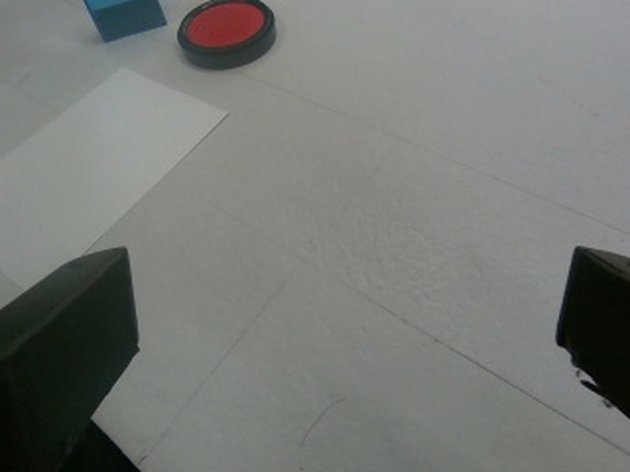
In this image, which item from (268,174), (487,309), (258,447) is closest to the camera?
(258,447)

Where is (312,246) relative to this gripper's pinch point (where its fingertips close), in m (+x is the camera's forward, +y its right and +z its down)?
(0.095, -0.008, -0.001)

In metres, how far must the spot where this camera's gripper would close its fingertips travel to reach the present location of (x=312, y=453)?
0.09

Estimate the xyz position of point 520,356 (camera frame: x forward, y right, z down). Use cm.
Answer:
(17.1, 8.2, 4.8)

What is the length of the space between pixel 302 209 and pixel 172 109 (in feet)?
0.39

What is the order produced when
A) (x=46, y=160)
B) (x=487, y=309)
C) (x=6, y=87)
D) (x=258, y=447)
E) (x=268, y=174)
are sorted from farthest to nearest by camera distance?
(x=6, y=87) → (x=46, y=160) → (x=268, y=174) → (x=487, y=309) → (x=258, y=447)

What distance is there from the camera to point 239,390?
174 mm

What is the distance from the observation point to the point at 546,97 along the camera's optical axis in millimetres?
246

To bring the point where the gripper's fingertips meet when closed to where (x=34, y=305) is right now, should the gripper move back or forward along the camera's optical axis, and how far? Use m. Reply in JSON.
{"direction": "back", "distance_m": 0.044}

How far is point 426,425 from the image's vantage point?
161 mm

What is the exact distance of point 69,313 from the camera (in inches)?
2.70

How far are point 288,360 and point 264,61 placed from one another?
204mm

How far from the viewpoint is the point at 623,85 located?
0.25 m

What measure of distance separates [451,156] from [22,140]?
0.26 meters

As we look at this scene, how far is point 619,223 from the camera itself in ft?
0.65

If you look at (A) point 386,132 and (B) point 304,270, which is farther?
(A) point 386,132

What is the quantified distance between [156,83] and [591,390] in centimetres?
29.4

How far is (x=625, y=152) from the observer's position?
22.0 cm

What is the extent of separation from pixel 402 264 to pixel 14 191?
8.84 inches

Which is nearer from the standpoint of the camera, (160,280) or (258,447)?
(258,447)

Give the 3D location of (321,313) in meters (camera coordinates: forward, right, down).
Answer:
(0.189, 0.003, 0.034)

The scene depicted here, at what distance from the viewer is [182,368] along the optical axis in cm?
18.1

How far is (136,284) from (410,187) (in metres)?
0.14

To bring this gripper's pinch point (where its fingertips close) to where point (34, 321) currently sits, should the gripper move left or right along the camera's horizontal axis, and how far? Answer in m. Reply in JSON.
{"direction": "left", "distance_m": 0.049}

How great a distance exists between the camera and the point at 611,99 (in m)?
0.24

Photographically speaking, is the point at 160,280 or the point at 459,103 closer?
the point at 160,280

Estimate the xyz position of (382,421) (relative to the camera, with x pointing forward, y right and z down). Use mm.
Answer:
(163, 26, 71)
